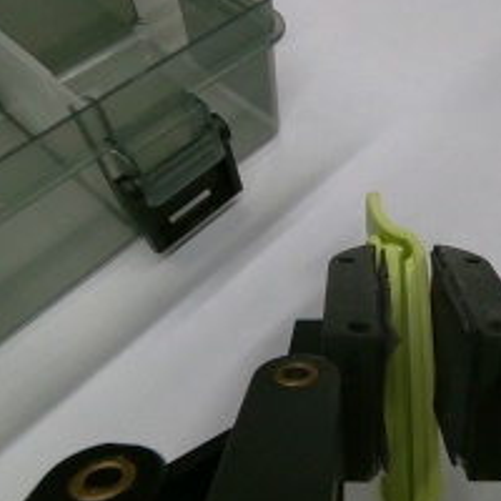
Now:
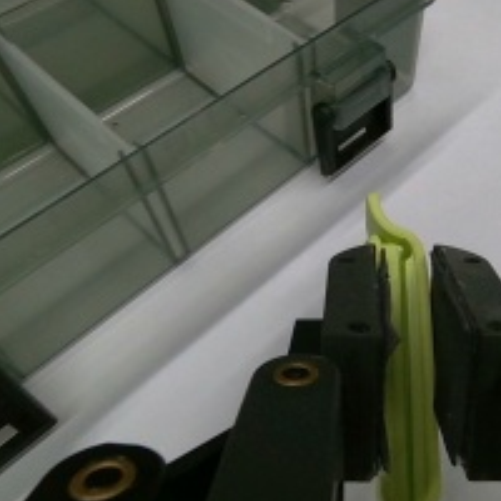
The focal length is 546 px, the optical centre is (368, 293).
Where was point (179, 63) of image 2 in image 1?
out of view
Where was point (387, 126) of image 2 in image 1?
[234, 188]
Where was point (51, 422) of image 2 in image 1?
out of view
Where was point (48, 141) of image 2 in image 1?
out of view
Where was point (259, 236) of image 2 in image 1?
[67, 333]
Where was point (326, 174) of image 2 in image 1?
[158, 250]
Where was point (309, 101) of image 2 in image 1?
[110, 172]
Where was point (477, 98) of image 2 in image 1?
[356, 145]
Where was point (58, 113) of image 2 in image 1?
out of view
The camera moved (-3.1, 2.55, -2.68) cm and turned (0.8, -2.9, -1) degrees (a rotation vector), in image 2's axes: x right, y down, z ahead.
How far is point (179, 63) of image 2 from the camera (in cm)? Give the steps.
In image 1: out of view, so can't triangulate
Estimated depth ≈ 18.1 cm
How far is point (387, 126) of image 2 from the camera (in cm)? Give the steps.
In image 1: (234, 188)
Lens distortion: small
Without the rotation = (234, 188) rotated by (-0.8, 2.9, 1) degrees = (265, 195)
Parallax in x = 265 - 387 = -122 px
Pixels from centre = 265 - 368 = -103 px
Depth = (focal length * move right - pixels from centre * move ahead) / parallax = (546 * (-3.1) - (-103) * (-2.68)) / (-122) = (-1692.6 - 276.04) / (-122) = -1968.64 / (-122) = 16.1 cm
